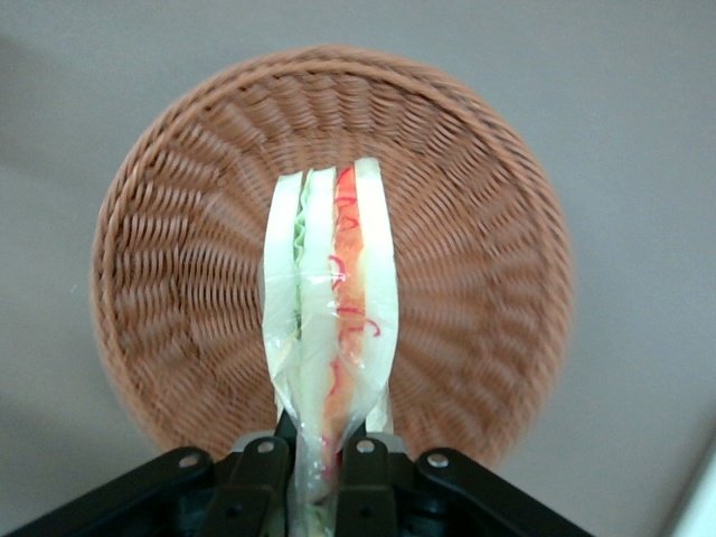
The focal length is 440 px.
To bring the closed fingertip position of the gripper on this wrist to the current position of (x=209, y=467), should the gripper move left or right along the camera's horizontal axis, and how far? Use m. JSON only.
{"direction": "left", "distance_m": 0.026}

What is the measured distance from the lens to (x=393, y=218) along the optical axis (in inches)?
11.55

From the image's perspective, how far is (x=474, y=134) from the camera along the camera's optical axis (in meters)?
0.250

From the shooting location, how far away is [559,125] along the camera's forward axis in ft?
0.993

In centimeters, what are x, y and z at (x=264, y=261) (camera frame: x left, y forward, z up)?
(3.3, 14.9, 0.5)

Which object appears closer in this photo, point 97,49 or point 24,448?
point 97,49

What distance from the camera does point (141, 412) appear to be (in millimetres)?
273

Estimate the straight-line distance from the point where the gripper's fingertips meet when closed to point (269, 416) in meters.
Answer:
0.168

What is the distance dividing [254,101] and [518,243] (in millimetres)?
184

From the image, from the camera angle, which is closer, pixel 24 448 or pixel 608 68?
pixel 608 68

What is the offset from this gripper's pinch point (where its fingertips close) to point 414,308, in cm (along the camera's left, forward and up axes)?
(-4.9, 13.8, 2.9)

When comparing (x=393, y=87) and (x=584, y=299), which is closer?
(x=393, y=87)

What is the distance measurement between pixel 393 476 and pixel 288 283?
0.221 feet

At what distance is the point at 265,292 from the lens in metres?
0.145

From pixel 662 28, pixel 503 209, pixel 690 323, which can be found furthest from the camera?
pixel 690 323

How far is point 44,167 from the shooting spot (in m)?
0.309

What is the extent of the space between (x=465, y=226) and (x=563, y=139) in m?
0.095

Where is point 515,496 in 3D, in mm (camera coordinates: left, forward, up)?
(-34, 96, -49)

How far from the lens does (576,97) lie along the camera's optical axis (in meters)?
0.300

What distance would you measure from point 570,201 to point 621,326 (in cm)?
10.0

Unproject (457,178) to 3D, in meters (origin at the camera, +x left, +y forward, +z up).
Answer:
(-0.064, 0.290, 0.064)

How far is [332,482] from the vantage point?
0.120m

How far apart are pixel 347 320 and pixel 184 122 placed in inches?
7.12

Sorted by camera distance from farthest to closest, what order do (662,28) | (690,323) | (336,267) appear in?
(690,323) > (662,28) > (336,267)

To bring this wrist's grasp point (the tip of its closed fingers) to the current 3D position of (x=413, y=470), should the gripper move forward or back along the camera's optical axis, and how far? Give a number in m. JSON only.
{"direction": "back", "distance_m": 0.050}

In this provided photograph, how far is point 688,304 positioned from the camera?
31.6cm

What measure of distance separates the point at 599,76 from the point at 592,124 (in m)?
0.032
